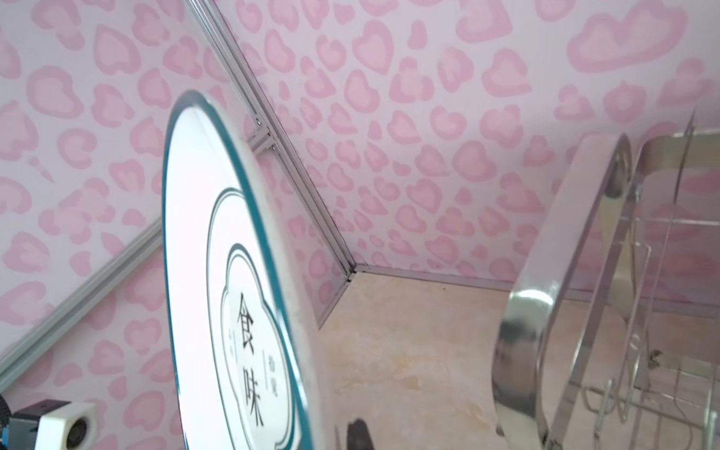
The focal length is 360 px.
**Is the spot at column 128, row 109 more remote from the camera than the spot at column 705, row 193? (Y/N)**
Y.

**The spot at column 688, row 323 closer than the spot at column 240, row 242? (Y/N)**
N.

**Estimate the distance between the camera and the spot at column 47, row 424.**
Approx. 8.8 inches.

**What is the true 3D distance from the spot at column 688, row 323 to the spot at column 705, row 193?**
Approx. 7.2 inches.

